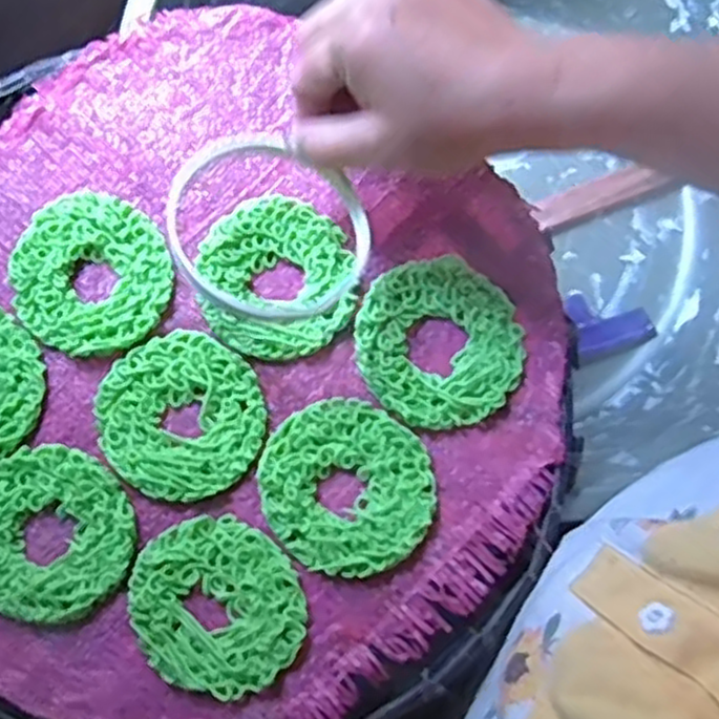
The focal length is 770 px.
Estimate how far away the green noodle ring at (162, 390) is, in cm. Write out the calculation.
Edges: (94, 414), (268, 414)
Real span ≈ 8.3 cm
Span in pixels = 268 - 94 = 174 px
Depth = focal length · real span / span in pixels = 770 · 8.3 / 174 = 36.7 cm
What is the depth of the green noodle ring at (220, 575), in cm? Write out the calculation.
Edges: (224, 514), (224, 702)
Real span ≈ 8.5 cm
Span in pixels = 702 - 514 = 188 px
Depth = focal length · real span / span in pixels = 770 · 8.5 / 188 = 34.8 cm
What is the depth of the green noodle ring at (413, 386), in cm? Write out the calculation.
Edges: (443, 256), (441, 430)
Real span ≈ 8.4 cm
Span in pixels = √((443 - 441)² + (430 - 256)²) = 174 px
Depth = focal length · real span / span in pixels = 770 · 8.4 / 174 = 37.2 cm
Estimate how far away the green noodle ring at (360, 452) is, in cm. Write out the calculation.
Edges: (258, 489), (437, 489)
Real span ≈ 8.3 cm
Span in pixels = 437 - 258 = 179 px
Depth = focal length · real span / span in pixels = 770 · 8.3 / 179 = 35.7 cm
